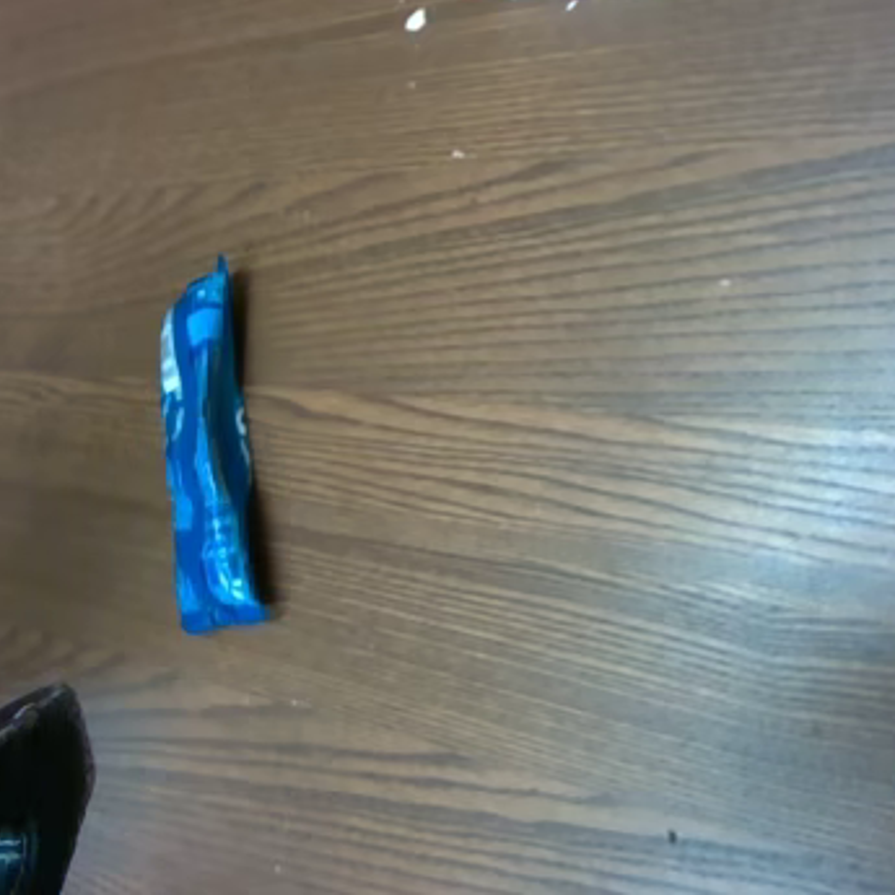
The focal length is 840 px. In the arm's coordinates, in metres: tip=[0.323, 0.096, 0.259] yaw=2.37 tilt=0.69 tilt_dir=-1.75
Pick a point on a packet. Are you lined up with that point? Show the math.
Packet: at (208, 455)
Going straight down, the gripper lands at: (774, 594)
Offset right in the picture ≈ -0.272 m
Offset up in the picture ≈ 0.062 m
Picture right, in the arm's axes = (cos(yaw), sin(yaw)) = (cos(2.37), sin(2.37)) = (-0.717, 0.697)
Picture up, in the arm's axes = (-sin(yaw), cos(yaw)) = (-0.697, -0.717)
Move = offset right × picture right + offset up × picture up = -0.272 × (-0.717, 0.697) + 0.062 × (-0.697, -0.717) = (0.152, -0.234) m
Goal = tip + move = (0.323, 0.096) + (0.152, -0.234) = (0.475, -0.138) m
Length of the move = √(0.152² + (-0.234)²) = 0.279 m
Lined up (within 0.02 m)? 0.279 ≥ 0.02, so no
